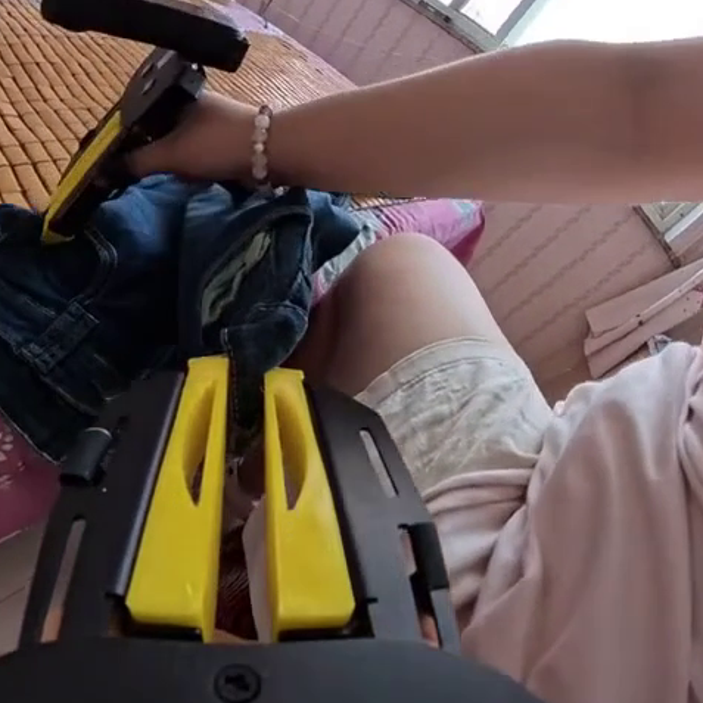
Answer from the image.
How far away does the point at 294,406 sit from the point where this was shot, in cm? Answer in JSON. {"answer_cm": 10.4}
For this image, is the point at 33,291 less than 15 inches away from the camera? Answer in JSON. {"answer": true}
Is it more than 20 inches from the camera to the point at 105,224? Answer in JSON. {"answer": false}
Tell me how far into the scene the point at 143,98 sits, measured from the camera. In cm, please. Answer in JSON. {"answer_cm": 19.9}
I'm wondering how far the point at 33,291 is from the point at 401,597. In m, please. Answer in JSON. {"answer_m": 0.285}
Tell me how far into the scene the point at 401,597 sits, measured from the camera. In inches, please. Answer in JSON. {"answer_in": 2.6}
